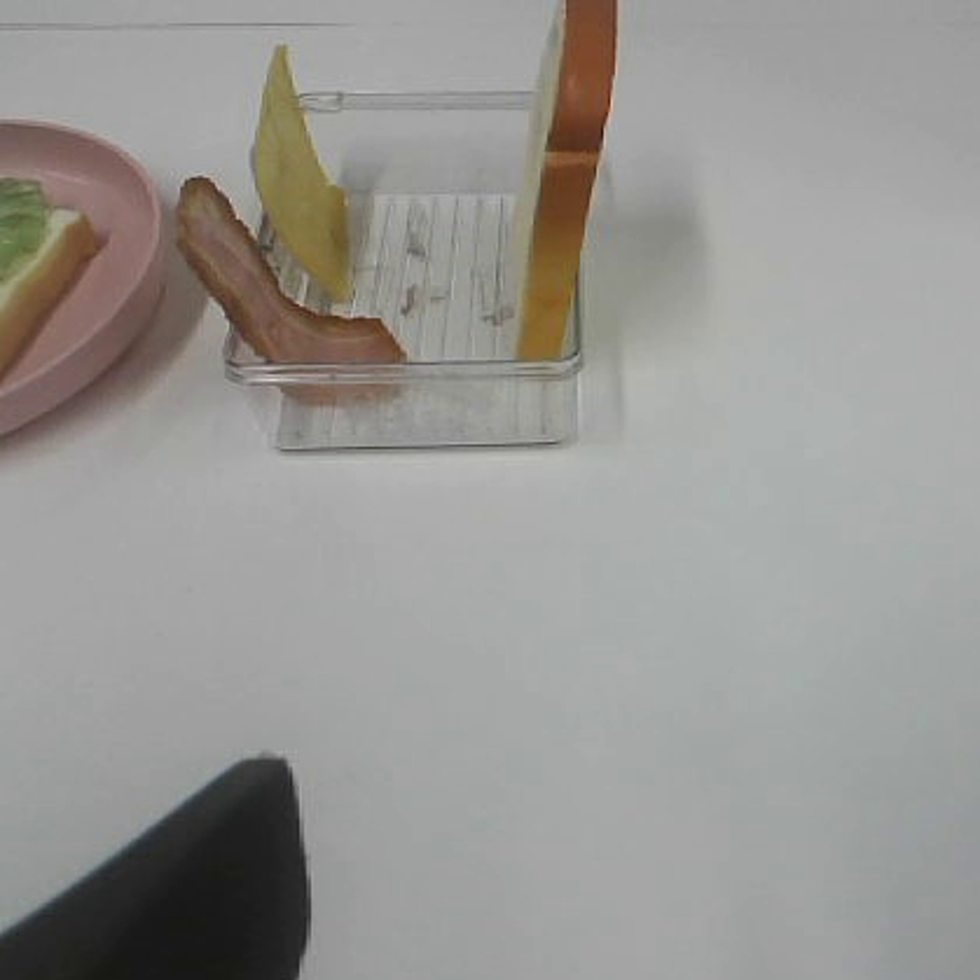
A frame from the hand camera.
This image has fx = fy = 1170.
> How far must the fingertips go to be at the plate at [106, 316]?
Around 42.7 cm.
